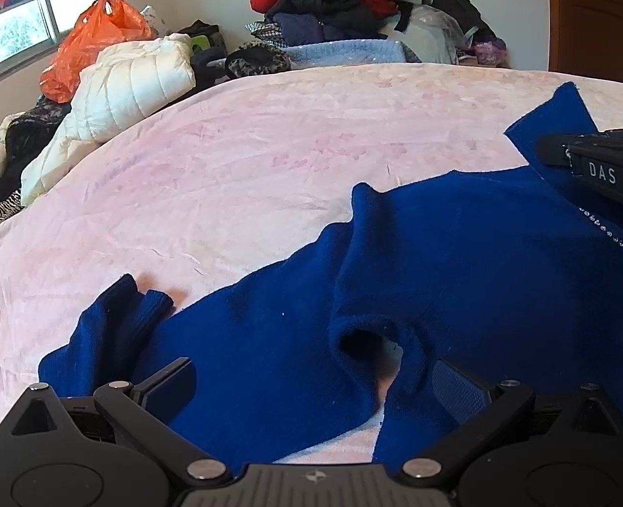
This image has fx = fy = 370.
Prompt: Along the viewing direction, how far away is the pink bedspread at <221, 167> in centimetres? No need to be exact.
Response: 40cm.

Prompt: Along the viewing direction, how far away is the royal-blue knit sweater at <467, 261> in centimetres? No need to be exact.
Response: 24cm.

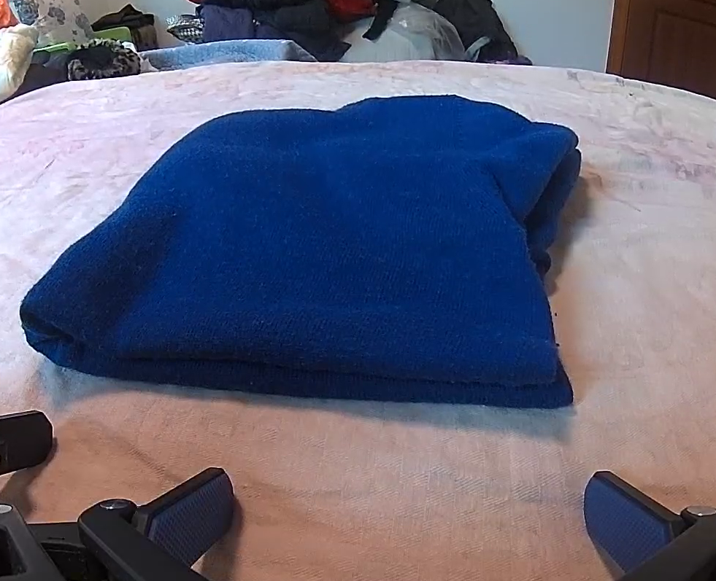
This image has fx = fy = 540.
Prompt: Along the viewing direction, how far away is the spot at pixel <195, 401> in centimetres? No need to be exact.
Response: 18cm.

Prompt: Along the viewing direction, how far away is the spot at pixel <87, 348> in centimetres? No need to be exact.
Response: 18cm.

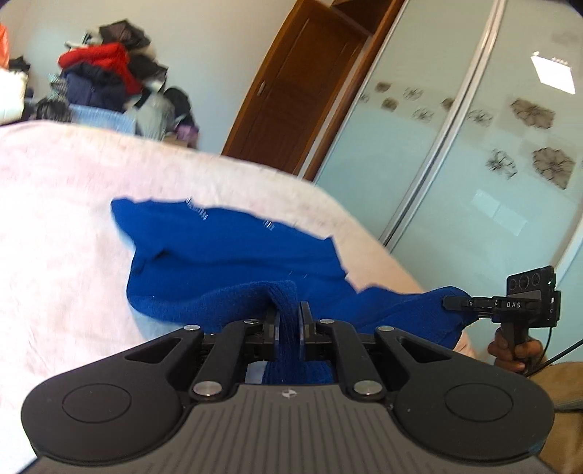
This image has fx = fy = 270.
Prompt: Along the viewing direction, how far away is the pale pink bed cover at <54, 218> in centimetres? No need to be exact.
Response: 30cm.

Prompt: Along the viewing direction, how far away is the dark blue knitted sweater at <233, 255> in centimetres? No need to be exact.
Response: 46cm.

